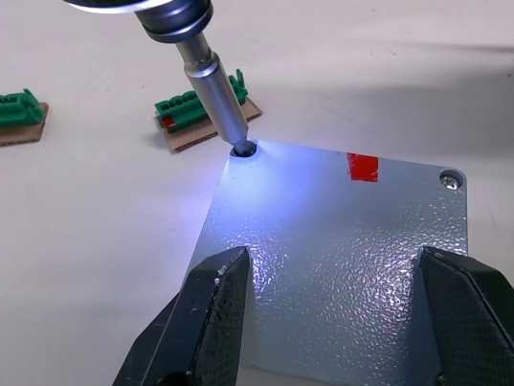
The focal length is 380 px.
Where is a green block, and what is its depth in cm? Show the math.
Location: (16, 109)
Endpoints: (15, 93), (19, 124)
Apparent size = √((19 - 15)² + (124 - 93)²) = 31 px
Real size ≈ 1.6 cm
Depth = focal length × real size / apparent size = 380 × 1.6 / 31 = 19.6 cm
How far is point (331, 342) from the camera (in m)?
0.091
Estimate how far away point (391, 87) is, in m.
0.235
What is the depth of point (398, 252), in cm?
10.3
